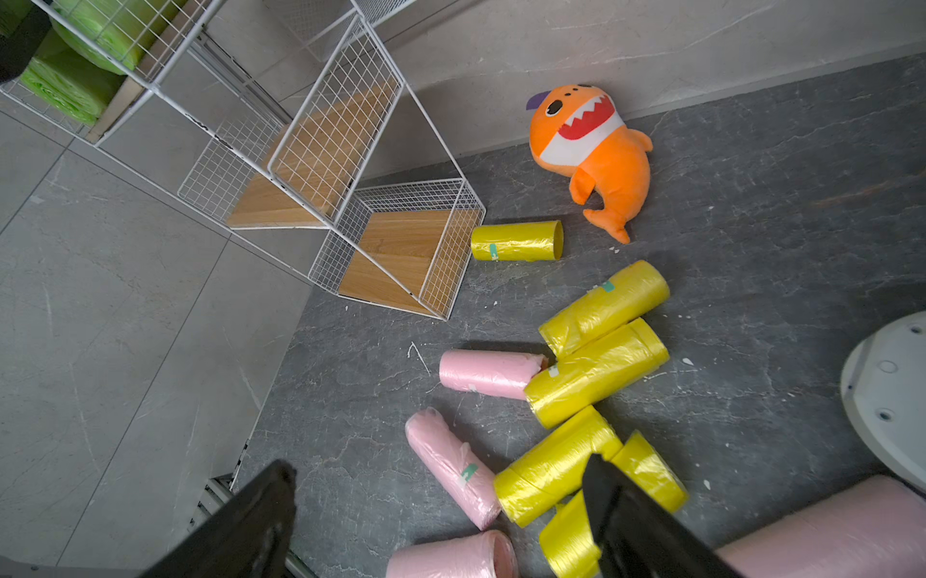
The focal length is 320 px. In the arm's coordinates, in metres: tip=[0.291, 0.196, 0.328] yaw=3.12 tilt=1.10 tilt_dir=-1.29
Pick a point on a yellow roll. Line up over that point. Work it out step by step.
Yellow roll: pixel (634, 290)
Going straight down, the gripper lands at: (605, 495)
Gap right in the picture ~ 0.077 m
Gap up in the picture ~ 0.177 m
Picture right, in the arm's axes = (cos(yaw), sin(yaw)) = (cos(3.12), sin(3.12)) = (-1.000, 0.022)
Picture up, in the arm's axes = (-sin(yaw), cos(yaw)) = (-0.022, -1.000)
Move = gap right * picture right + gap up * picture up = 0.077 * (-1.000, 0.022) + 0.177 * (-0.022, -1.000) = (-0.081, -0.175) m
Target = tip + move = (0.291, 0.196) + (-0.081, -0.175) = (0.210, 0.021) m
Length of the move = sqrt((-0.081)**2 + (-0.175)**2) = 0.193 m
Lined up already (within 0.02 m)? 0.193 >= 0.02, so no
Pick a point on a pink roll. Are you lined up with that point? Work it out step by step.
Pink roll: pixel (464, 476)
Going straight down, the gripper lands at: (605, 495)
Gap right in the picture ~ -0.135 m
Gap up in the picture ~ 0.017 m
Picture right, in the arm's axes = (cos(yaw), sin(yaw)) = (cos(3.12), sin(3.12)) = (-1.000, 0.022)
Picture up, in the arm's axes = (-sin(yaw), cos(yaw)) = (-0.022, -1.000)
Move = gap right * picture right + gap up * picture up = -0.135 * (-1.000, 0.022) + 0.017 * (-0.022, -1.000) = (0.135, -0.020) m
Target = tip + move = (0.291, 0.196) + (0.135, -0.020) = (0.426, 0.176) m
Length of the move = sqrt(0.135**2 + (-0.020)**2) = 0.136 m
Lined up (within 0.02 m)? 0.136 >= 0.02, so no
